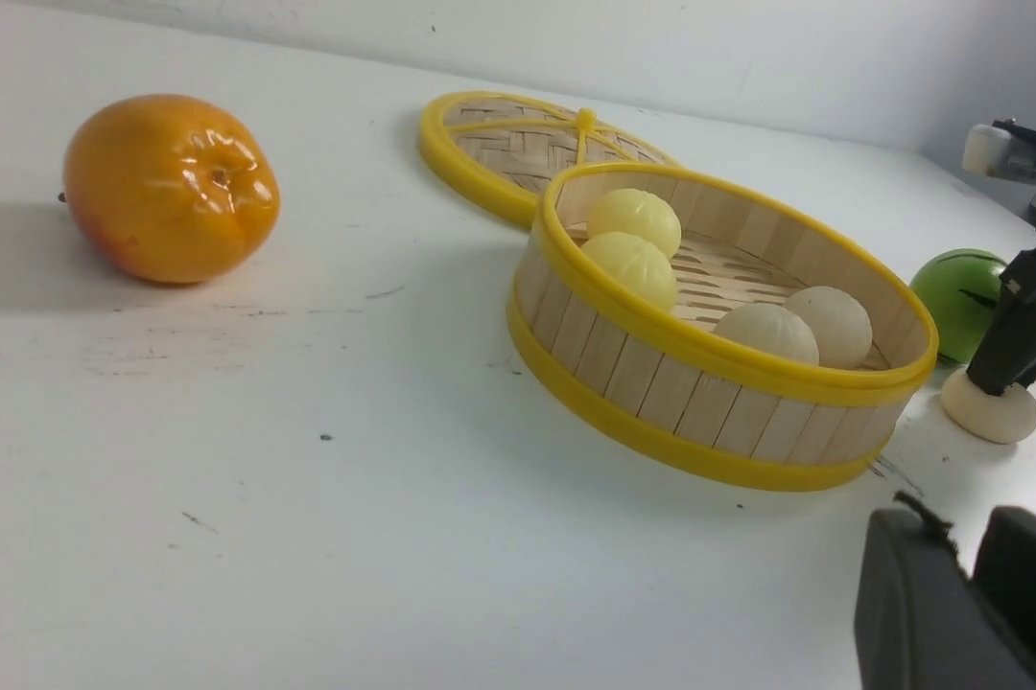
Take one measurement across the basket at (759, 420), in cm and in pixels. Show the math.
Actual size ≈ 19.7 cm
Edges: (525, 250), (902, 409)
Size in the image = √((902 − 525)² + (409 − 250)²) = 409 px
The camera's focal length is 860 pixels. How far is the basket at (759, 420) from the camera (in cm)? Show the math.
Depth = focal length × actual size ÷ size in the image = 860 × 19.7 ÷ 409 = 41.4 cm
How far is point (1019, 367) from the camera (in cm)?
48.1
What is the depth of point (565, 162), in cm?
59.2
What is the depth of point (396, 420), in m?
0.357
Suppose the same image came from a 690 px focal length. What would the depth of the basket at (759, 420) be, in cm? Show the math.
Depth = focal length × actual size ÷ size in the image = 690 × 19.7 ÷ 409 = 33.2 cm
